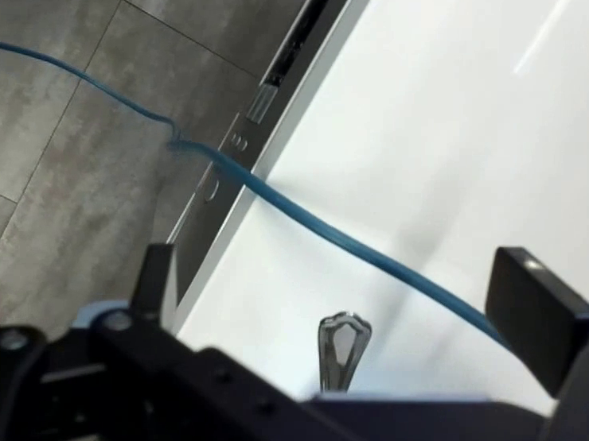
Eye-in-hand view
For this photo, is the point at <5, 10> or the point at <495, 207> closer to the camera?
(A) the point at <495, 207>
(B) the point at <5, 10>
(A) the point at <495, 207>
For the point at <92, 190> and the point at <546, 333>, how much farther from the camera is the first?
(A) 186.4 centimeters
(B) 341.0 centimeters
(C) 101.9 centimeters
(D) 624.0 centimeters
(C) 101.9 centimeters
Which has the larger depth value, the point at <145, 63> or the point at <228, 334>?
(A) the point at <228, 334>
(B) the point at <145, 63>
(B) the point at <145, 63>
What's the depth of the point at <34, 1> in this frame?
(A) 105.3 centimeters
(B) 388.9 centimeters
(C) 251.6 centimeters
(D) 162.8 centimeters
(A) 105.3 centimeters
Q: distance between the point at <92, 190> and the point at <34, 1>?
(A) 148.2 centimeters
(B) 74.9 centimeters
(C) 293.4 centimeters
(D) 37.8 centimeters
(D) 37.8 centimeters
